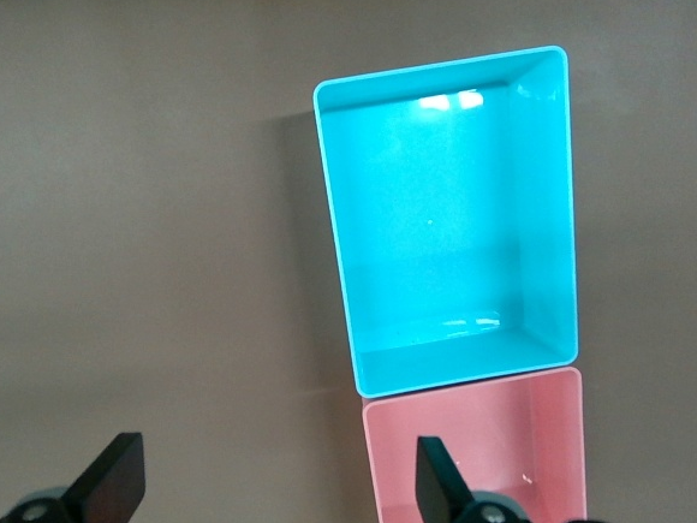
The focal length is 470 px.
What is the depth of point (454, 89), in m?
0.52
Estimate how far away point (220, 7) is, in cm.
49.9
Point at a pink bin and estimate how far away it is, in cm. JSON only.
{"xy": [511, 431], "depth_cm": 61.2}
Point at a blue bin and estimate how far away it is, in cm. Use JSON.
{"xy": [447, 155], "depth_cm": 53.9}
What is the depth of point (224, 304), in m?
0.56
